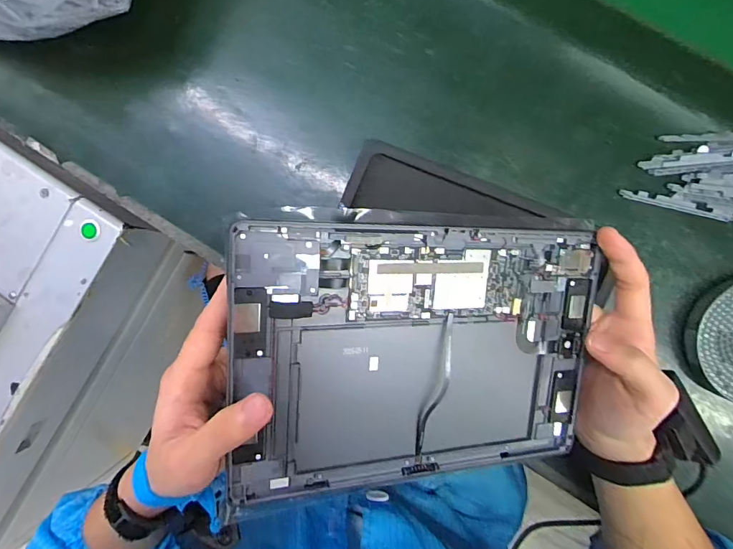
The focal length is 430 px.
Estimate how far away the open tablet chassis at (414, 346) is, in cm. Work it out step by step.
Edge pixels: (230, 363), (580, 363)
Physical span ~ 22.9 cm
Span in pixels = 580 - 230 = 350 px
Depth = focal length * physical span / span in pixels = 430 * 22.9 / 350 = 28.1 cm
